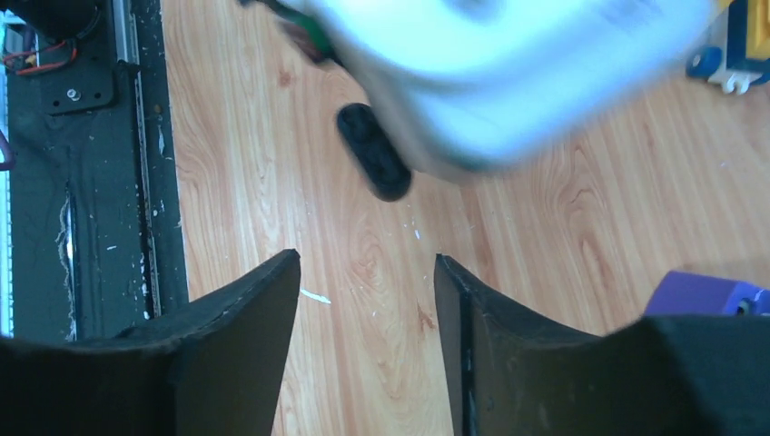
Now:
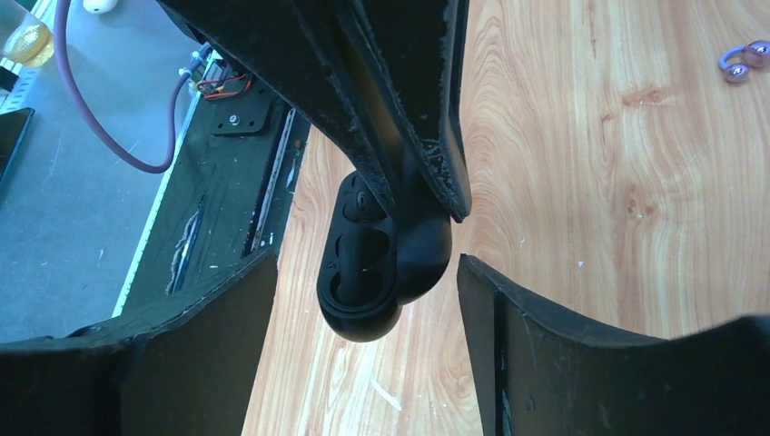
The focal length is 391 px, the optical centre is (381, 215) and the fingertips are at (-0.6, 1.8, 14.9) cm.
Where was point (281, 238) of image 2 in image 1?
[176, 202]
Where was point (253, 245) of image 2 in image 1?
[147, 217]
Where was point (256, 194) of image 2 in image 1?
[132, 168]
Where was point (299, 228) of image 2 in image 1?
[192, 189]
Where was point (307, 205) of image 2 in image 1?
[193, 166]
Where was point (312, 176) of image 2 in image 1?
[188, 137]
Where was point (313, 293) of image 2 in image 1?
[227, 241]
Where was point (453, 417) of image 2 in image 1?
[370, 292]
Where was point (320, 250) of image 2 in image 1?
[221, 203]
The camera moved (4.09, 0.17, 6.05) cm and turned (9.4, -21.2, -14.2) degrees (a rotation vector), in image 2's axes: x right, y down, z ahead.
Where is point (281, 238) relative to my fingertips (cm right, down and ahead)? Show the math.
Match in image 1: (176, 202)
Lens distortion: small
Corrected for the turn = (176, 202) rotated by (-9.4, 21.2, 14.2) degrees = (336, 237)
Disparity in x = 336 - 281 = 55 px
Pixels from centre = 336 - 381 = -45 px
Depth = (focal length × move right - pixels from centre × move ahead) / disparity = (391 × 4.09 - (-45) × 6.05) / 55 = (1599.19 - (-272.25)) / 55 = 1871.44 / 55 = 34.0 cm
Right of the camera = (x - centre x) × depth / focal length = (281 - 381) × 34.0 / 391 = -8.7 cm
Down from the camera = (y - centre y) × depth / focal length = (238 - 215) × 34.0 / 391 = 2.0 cm
Offset = (right, down, depth) - fingertips = (-8.7, 2.0, 34.0) - (-0.6, 1.8, 14.9) = (-8.1, 0.2, 19.1) cm
If I closed now, would that point be between the fingertips? no
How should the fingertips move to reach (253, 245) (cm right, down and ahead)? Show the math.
Match in image 1: (147, 217)
Lens distortion: small
Corrected for the turn = (147, 217) rotated by (-9.4, 21.2, 14.2) degrees = (311, 243)
Disparity in x = 311 - 253 = 58 px
Pixels from centre = 311 - 381 = -70 px
Depth = (focal length × move right - pixels from centre × move ahead) / disparity = (391 × 4.09 - (-70) × 6.05) / 58 = (1599.19 - (-423.5)) / 58 = 2022.69 / 58 = 34.9 cm
Right of the camera = (x - centre x) × depth / focal length = (253 - 381) × 34.9 / 391 = -11.4 cm
Down from the camera = (y - centre y) × depth / focal length = (245 - 215) × 34.9 / 391 = 2.7 cm
Offset = (right, down, depth) - fingertips = (-11.4, 2.7, 34.9) - (-0.6, 1.8, 14.9) = (-10.8, 0.9, 20.0) cm
If I closed now, would that point be between the fingertips? no
